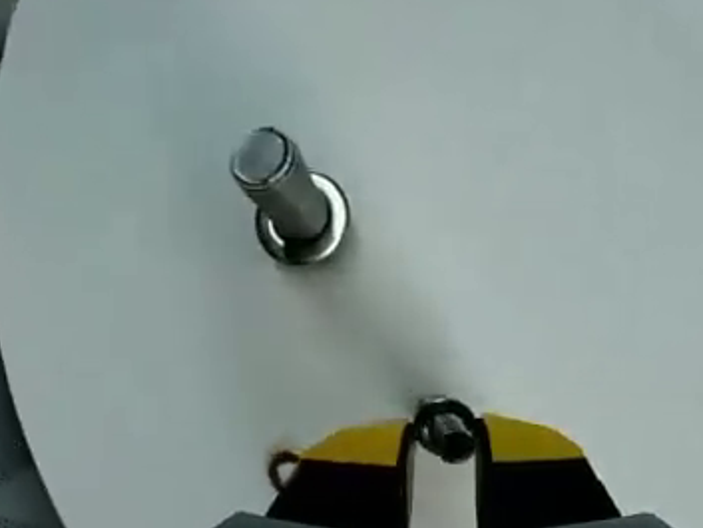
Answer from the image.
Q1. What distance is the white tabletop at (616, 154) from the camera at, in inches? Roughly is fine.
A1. That's 6 in.

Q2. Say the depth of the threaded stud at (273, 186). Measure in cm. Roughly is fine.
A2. Close to 11 cm.

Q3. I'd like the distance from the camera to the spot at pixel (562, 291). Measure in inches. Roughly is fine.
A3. About 6 in.

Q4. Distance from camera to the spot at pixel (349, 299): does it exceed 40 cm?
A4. No

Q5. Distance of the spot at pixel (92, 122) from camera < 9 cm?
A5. No

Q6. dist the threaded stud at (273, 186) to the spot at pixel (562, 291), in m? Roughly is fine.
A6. Roughly 0.12 m in a straight line.

